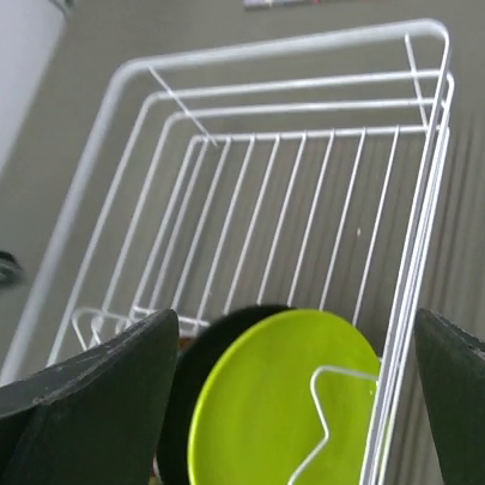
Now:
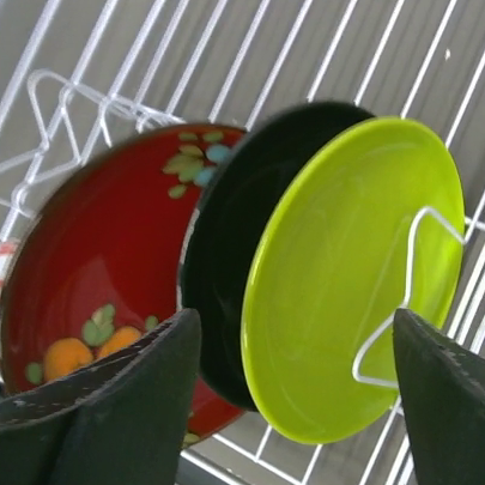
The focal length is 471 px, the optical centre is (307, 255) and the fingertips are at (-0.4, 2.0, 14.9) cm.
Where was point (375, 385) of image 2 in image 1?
out of view
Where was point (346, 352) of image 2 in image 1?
[285, 480]
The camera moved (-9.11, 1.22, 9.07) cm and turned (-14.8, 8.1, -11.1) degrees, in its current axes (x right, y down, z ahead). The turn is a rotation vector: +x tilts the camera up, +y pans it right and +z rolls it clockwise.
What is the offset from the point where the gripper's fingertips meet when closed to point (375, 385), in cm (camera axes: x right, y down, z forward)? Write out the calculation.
In image 1: out of view, so can't triangulate
Estimated depth ≈ 22.3 cm
Right of the camera = (x - centre x) × depth / focal length = (375 - 307) × 22.3 / 471 = 3.2 cm
Down from the camera = (y - centre y) × depth / focal length = (385 - 255) × 22.3 / 471 = 6.2 cm
From the fingertips = (right, down, depth) - fingertips = (3.2, 6.2, 22.3) - (-0.4, 2.0, 14.9) = (3.6, 4.2, 7.4) cm
Would the fingertips close on that exact spot? no
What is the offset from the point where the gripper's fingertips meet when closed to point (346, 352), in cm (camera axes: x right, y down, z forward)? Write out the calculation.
In image 1: (285, 480)
Lens distortion: small
Corrected for the turn = (285, 480) rotated by (14.8, -8.1, 11.1) degrees = (193, 334)
Shift in x = 193 - 346 = -153 px
Pixels from centre = 193 - 307 = -114 px
Depth = (focal length × move right - pixels from centre × move ahead) / shift = (471 × (-9.11) - (-114) × 9.07) / (-153) = (-4290.81 - (-1033.98)) / (-153) = -3256.83 / (-153) = 21.3 cm
Right of the camera = (x - centre x) × depth / focal length = (346 - 307) × 21.3 / 471 = 1.8 cm
Down from the camera = (y - centre y) × depth / focal length = (352 - 255) × 21.3 / 471 = 4.4 cm
From the fingertips = (right, down, depth) - fingertips = (1.8, 4.4, 21.3) - (-0.4, 2.0, 14.9) = (2.2, 2.4, 6.4) cm
Would the fingertips close on that exact spot? no
